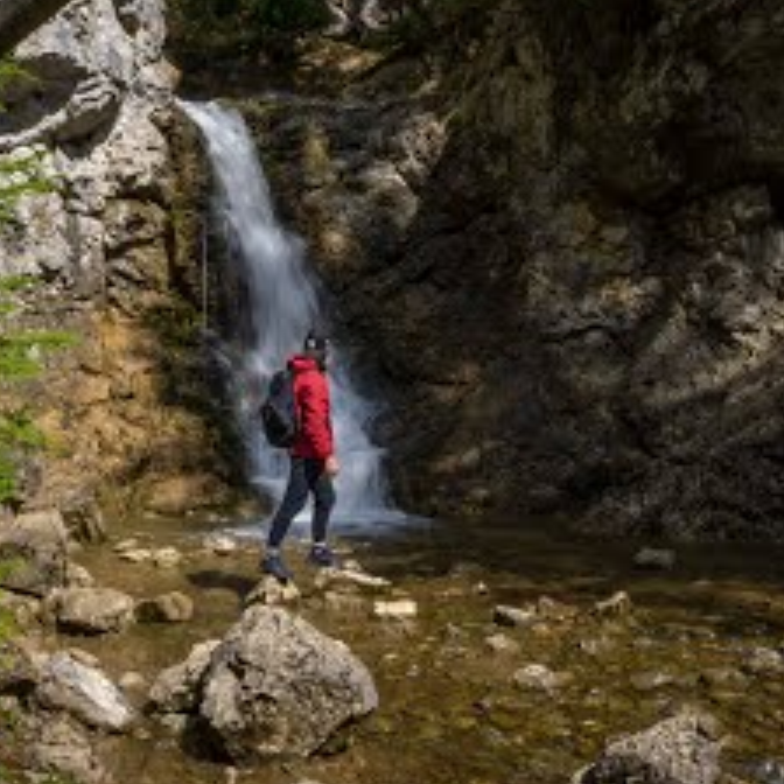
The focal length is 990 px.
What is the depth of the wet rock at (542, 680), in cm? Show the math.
Edge pixels: (512, 673), (566, 682)
Actual size ≈ 34.6 cm
Size in the image = √((566 − 512)² + (682 − 673)²) = 55 px
Depth = focal length × actual size ÷ size in the image = 990 × 34.6 ÷ 55 = 622.8 cm
